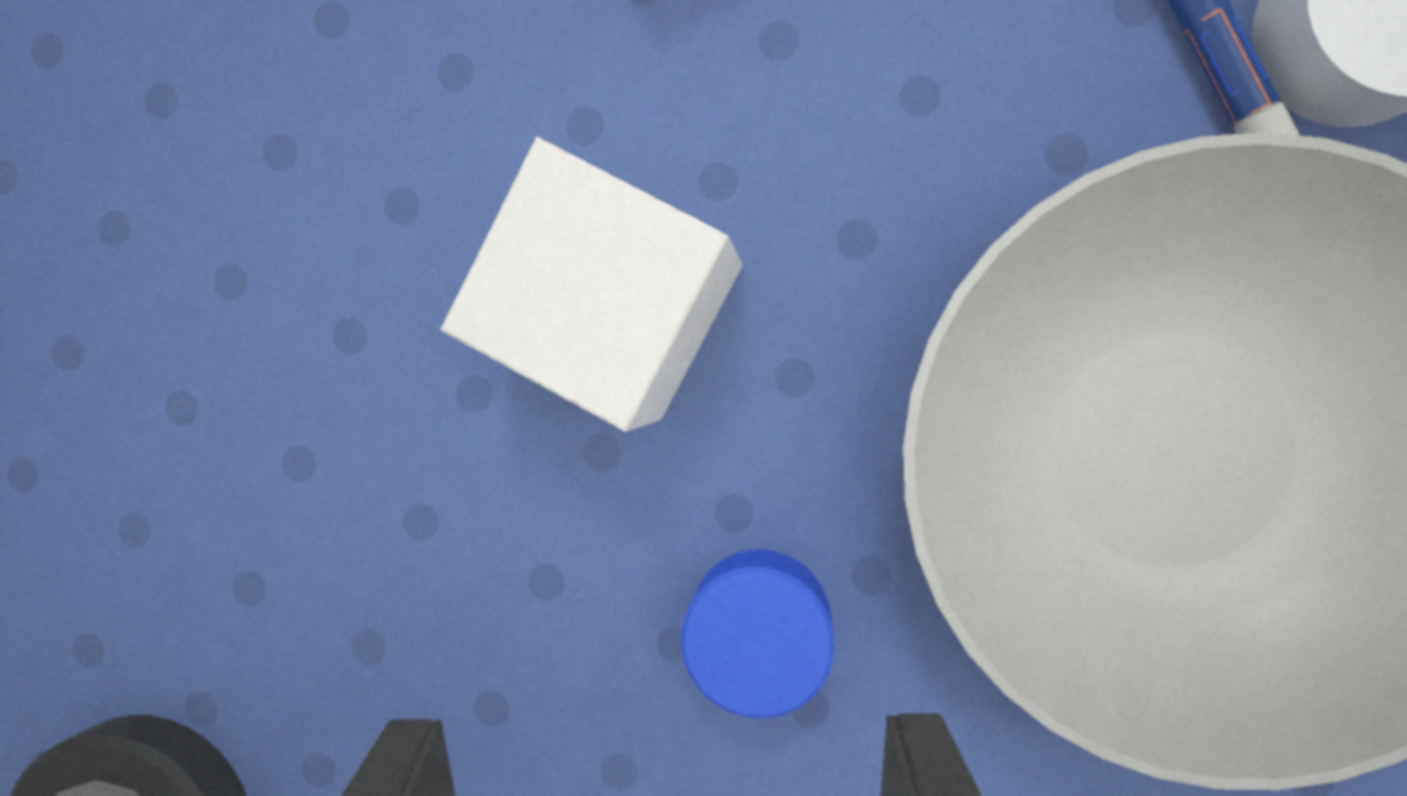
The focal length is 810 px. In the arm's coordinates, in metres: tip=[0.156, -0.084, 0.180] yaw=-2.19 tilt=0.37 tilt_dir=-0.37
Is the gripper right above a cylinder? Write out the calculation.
Cylinder: at (759, 634)
Going straight down, the gripper lands at: (728, 579)
Error right in the image ≈ 0.009 m
Error up in the image ≈ -0.017 m
Image right, in the arm's axes = (cos(yaw), sin(yaw)) = (cos(-2.19), sin(-2.19)) = (-0.580, -0.814)
Image up, in the arm's axes = (-sin(yaw), cos(yaw)) = (0.814, -0.580)
Move = error right * image right + error up * image up = 0.009 * (-0.580, -0.814) + (-0.017) * (0.814, -0.580) = (-0.019, 0.003) m
Target = tip + move = (0.156, -0.084) + (-0.019, 0.003) = (0.137, -0.081) m
Distance to move = sqrt((-0.019)^2 + 0.003^2) = 0.019 m
Lined up (within 0.02 m)? 0.019 < 0.02, so yes
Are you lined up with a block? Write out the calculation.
Block: at (593, 289)
Going straight down, the gripper lands at: (728, 579)
Error right in the image ≈ -0.033 m
Error up in the image ≈ 0.088 m
Image right, in the arm's axes = (cos(yaw), sin(yaw)) = (cos(-2.19), sin(-2.19)) = (-0.580, -0.814)
Image up, in the arm's axes = (-sin(yaw), cos(yaw)) = (0.814, -0.580)
Move = error right * image right + error up * image up = -0.033 * (-0.580, -0.814) + 0.088 * (0.814, -0.580) = (0.091, -0.024) m
Target = tip + move = (0.156, -0.084) + (0.091, -0.024) = (0.247, -0.108) m
Distance to move = sqrt(0.091^2 + (-0.024)^2) = 0.094 m
Lined up (within 0.02 m)? 0.094 >= 0.02, so no
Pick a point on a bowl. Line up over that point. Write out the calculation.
Bowl: at (1183, 461)
Going straight down, the gripper lands at: (728, 579)
Error right in the image ≈ 0.145 m
Error up in the image ≈ 0.033 m
Image right, in the arm's axes = (cos(yaw), sin(yaw)) = (cos(-2.19), sin(-2.19)) = (-0.580, -0.814)
Image up, in the arm's axes = (-sin(yaw), cos(yaw)) = (0.814, -0.580)
Move = error right * image right + error up * image up = 0.145 * (-0.580, -0.814) + 0.033 * (0.814, -0.580) = (-0.057, -0.137) m
Target = tip + move = (0.156, -0.084) + (-0.057, -0.137) = (0.099, -0.221) m
Distance to move = sqrt((-0.057)^2 + (-0.137)^2) = 0.148 m
Lined up before the move (within 0.02 m)? 0.148 >= 0.02, so no
